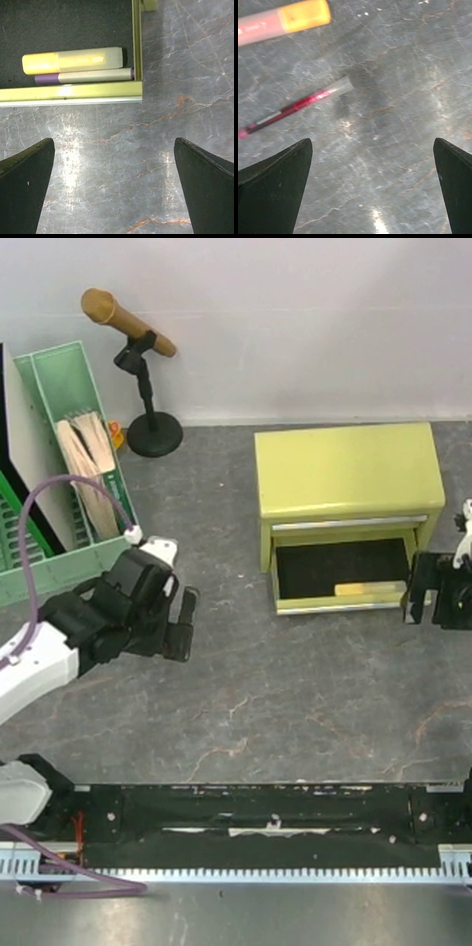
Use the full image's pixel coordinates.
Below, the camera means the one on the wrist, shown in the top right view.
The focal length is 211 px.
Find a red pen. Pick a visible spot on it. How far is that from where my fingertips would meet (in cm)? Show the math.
Where the fingertips would meet: pixel (372, 144), depth ≈ 14.9 cm
Red pen: pixel (294, 107), depth ≈ 23.0 cm
Ahead = object depth - fingertip depth = 23.0 - 14.9 = 8.1 cm
Right of the fingertips ≈ -8.7 cm
Down from the fingertips ≈ -3.0 cm
Total distance = sqrt(ahead^2 + right^2 + down^2) = sqrt(8.1^2 + (-8.7)^2 + (-3.0)^2) = 12.3 cm
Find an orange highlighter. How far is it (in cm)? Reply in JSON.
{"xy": [270, 23], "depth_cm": 19.5}
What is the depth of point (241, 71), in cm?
22.3
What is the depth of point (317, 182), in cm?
25.9
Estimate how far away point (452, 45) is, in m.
0.22
